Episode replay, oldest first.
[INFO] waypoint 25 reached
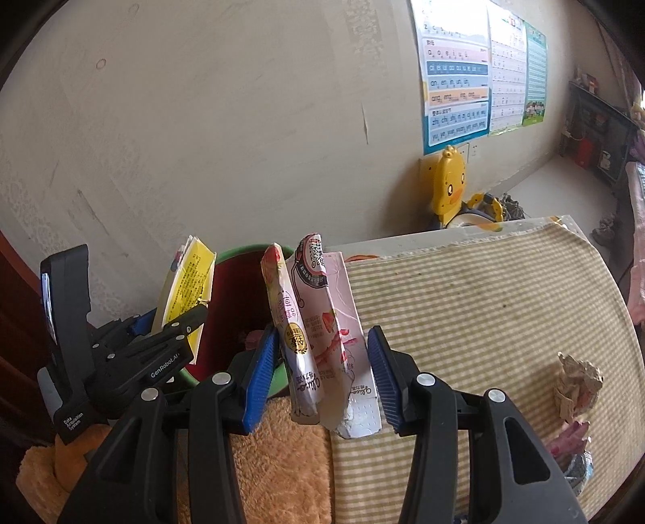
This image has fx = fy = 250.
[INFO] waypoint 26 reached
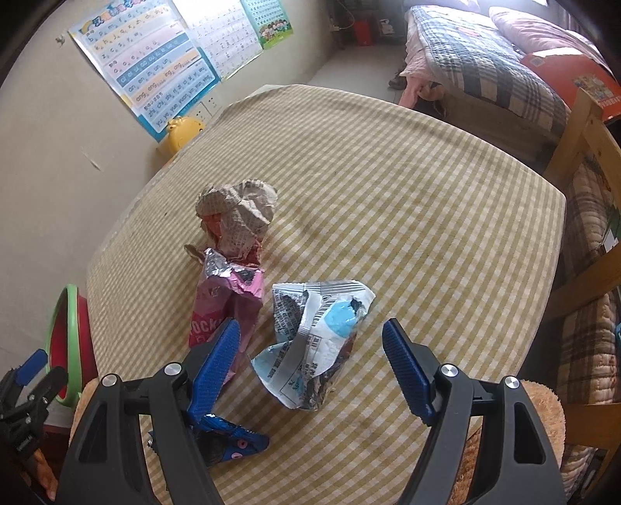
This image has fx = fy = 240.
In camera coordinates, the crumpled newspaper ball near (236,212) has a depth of 166 millimeters.
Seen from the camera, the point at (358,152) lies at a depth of 222 millimeters.
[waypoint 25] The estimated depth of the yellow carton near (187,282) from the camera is 198 millimeters.
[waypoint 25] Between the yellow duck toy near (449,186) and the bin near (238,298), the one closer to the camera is the bin.
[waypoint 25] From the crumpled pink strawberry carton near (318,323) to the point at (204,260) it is 145 millimeters.
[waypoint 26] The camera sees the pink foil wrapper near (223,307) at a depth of 146 millimeters.
